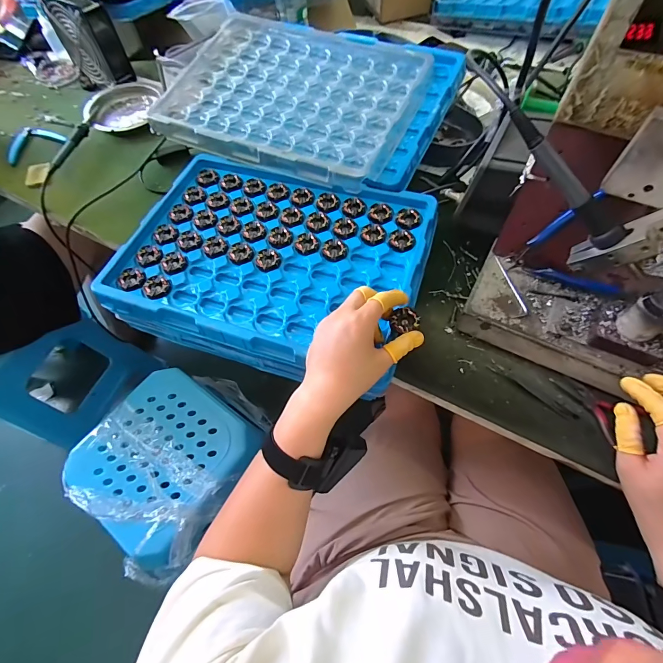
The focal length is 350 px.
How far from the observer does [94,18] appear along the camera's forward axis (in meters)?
0.688

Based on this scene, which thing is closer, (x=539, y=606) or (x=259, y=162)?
(x=539, y=606)

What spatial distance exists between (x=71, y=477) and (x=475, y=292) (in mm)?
790

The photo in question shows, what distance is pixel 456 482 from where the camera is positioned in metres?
0.558

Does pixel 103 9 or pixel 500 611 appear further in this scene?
pixel 103 9

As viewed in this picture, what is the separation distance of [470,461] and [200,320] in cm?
46.3

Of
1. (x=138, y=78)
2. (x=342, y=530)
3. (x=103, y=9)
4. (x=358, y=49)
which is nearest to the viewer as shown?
(x=342, y=530)

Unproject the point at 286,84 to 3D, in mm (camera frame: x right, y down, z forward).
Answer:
(-71, -394, 565)

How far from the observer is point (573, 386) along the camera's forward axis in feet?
1.327

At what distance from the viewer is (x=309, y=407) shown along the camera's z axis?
1.049 ft

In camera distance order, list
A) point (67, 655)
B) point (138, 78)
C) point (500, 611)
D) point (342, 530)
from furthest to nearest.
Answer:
point (67, 655) → point (138, 78) → point (342, 530) → point (500, 611)

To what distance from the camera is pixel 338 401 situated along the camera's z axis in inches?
12.87

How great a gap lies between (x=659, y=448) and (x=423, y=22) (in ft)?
3.386

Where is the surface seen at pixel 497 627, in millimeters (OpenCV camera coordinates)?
(113, 202, 242)

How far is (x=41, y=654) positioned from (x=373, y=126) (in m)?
1.609

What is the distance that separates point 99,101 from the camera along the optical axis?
0.720 metres

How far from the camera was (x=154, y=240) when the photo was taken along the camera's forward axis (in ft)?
1.555

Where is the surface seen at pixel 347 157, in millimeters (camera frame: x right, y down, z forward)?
(22, -241, 490)

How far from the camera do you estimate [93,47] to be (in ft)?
2.389

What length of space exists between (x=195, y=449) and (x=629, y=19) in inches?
31.20

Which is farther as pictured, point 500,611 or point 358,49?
point 358,49

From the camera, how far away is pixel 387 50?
566mm

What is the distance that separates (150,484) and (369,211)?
0.622 metres
